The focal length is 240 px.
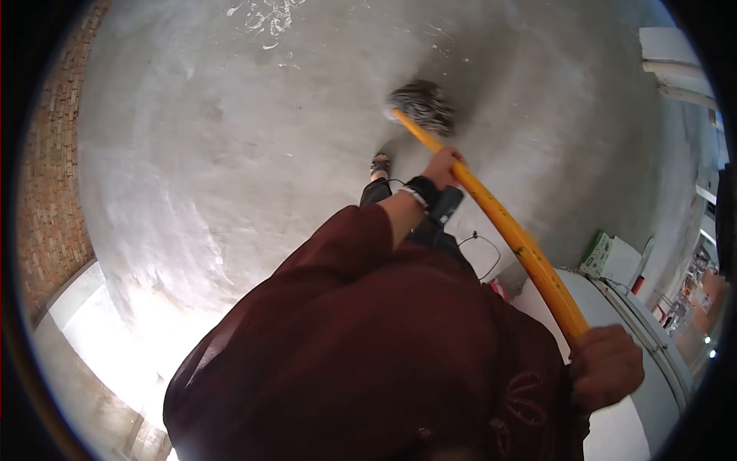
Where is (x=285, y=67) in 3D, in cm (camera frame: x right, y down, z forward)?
(-48.4, -83.3, 99.2)

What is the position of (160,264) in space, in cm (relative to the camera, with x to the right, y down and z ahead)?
(-209.1, 39.4, 153.2)

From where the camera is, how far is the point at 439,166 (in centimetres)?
41.3

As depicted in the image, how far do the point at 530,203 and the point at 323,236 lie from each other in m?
1.340

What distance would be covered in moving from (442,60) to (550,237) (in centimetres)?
134.4

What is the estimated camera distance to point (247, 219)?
52.08 inches

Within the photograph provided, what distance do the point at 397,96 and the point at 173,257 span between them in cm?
213.5

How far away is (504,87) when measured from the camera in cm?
101.3

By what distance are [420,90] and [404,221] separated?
0.878m

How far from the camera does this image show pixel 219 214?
130.2 cm

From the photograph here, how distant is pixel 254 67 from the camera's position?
98.0 centimetres

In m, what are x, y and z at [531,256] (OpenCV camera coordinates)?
(0.175, 0.037, 0.222)

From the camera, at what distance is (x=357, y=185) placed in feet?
4.044

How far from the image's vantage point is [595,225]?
49.94 inches

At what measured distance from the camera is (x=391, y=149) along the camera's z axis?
121.8cm

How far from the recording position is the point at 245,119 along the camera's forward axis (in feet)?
3.571

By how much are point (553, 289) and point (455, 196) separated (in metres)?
0.221

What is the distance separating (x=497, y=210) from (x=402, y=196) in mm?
151
